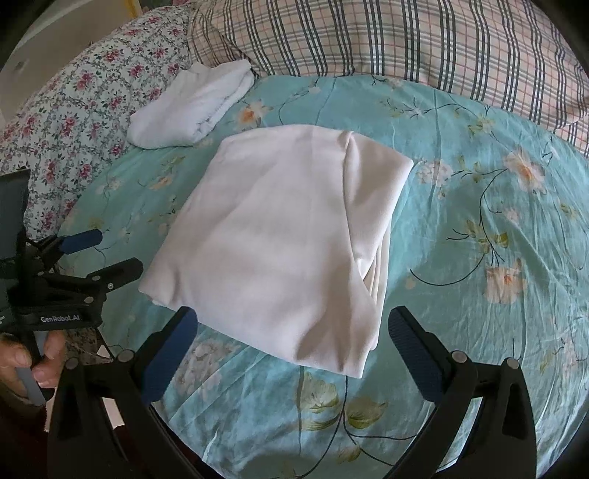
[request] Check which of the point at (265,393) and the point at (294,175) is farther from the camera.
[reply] point at (294,175)
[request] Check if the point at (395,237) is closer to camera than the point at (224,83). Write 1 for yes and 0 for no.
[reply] 1
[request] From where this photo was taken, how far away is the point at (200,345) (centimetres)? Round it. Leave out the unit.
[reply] 20
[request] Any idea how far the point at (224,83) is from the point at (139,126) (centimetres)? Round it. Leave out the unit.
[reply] 28
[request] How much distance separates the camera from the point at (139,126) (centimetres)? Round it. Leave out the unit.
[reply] 49
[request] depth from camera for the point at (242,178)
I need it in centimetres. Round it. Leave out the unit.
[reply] 27
